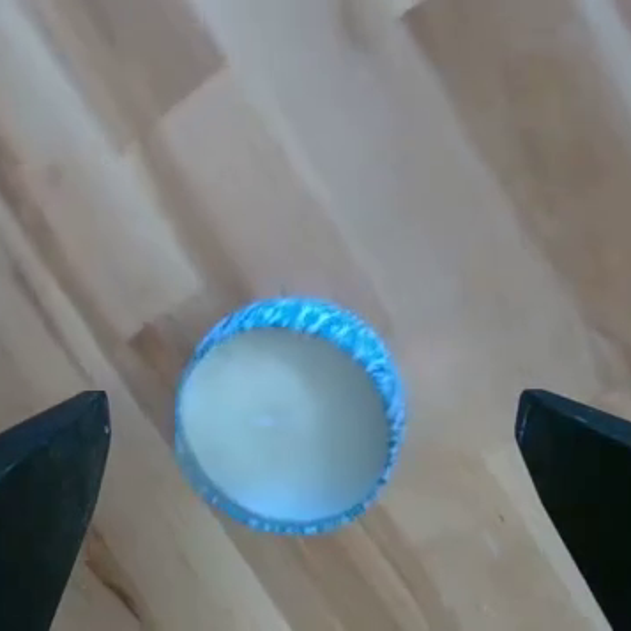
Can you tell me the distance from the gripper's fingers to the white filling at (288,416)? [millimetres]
48 mm.
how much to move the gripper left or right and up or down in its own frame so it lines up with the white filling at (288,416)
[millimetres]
Left 6 mm, down 26 mm.
